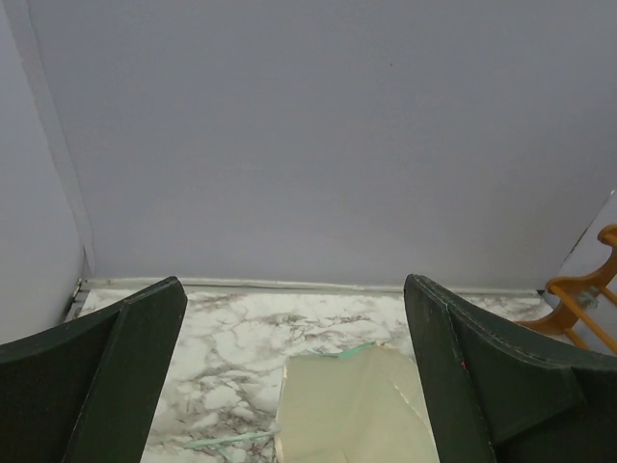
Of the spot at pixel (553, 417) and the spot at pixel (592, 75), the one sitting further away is the spot at pixel (592, 75).
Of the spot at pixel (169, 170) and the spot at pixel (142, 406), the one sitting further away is the spot at pixel (169, 170).
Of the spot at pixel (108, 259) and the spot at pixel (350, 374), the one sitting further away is the spot at pixel (108, 259).
